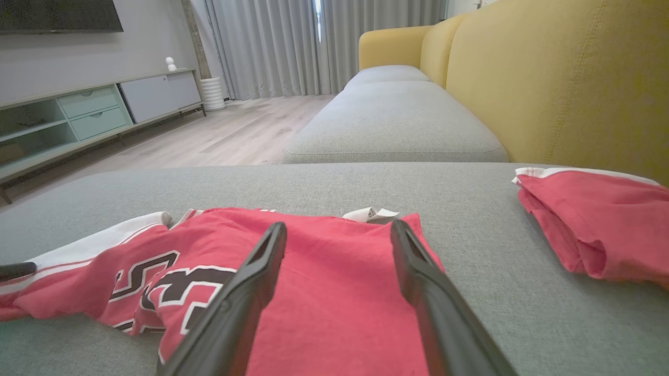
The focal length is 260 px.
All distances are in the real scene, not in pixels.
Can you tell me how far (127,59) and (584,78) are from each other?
321.4cm

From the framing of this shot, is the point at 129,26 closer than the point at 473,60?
No

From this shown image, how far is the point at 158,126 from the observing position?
266.5cm

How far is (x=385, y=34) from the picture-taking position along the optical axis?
2.343 metres

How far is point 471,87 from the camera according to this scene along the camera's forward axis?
3.050 feet

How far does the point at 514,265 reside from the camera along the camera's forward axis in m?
0.215

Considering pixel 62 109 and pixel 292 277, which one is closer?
pixel 292 277

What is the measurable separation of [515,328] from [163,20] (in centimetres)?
377.7

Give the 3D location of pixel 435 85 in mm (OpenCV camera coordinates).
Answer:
(484, -593, 1225)

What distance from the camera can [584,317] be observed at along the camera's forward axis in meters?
0.173

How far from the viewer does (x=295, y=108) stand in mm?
2827

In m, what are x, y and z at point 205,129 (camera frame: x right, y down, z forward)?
(-1.205, -0.743, 2.384)

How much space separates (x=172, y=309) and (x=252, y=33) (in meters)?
4.091

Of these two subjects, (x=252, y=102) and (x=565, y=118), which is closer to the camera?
(x=565, y=118)

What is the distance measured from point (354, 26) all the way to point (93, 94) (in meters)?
2.751

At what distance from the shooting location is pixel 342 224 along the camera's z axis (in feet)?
0.791

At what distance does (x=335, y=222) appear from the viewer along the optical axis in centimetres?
24.6
